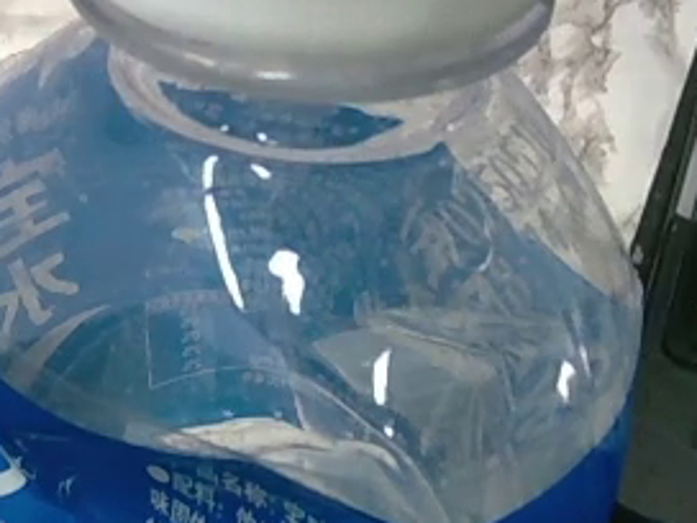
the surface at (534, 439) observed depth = 7 cm.
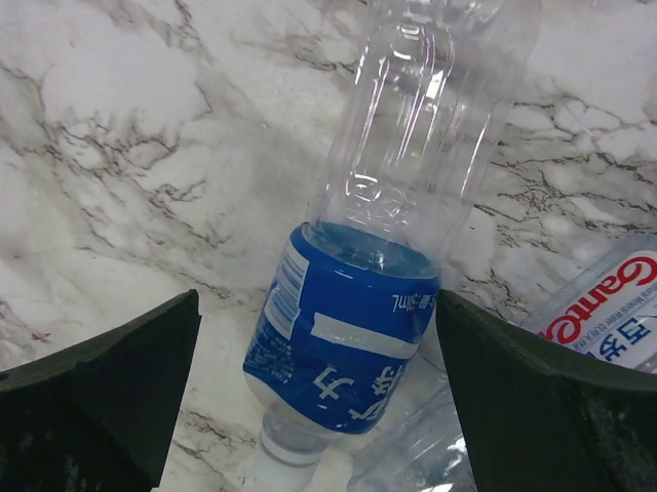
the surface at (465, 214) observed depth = 18 cm.
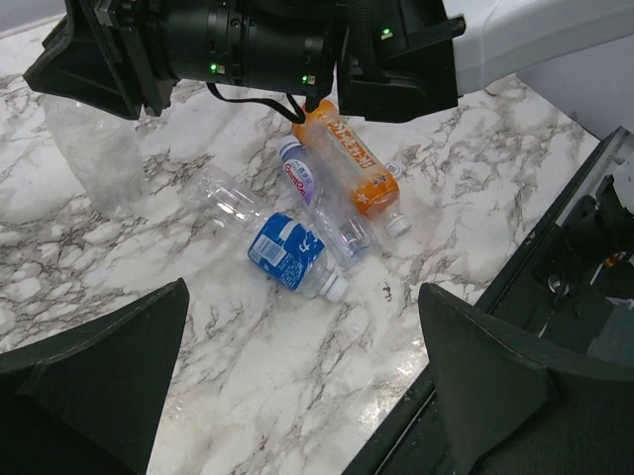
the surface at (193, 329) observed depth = 42 cm.
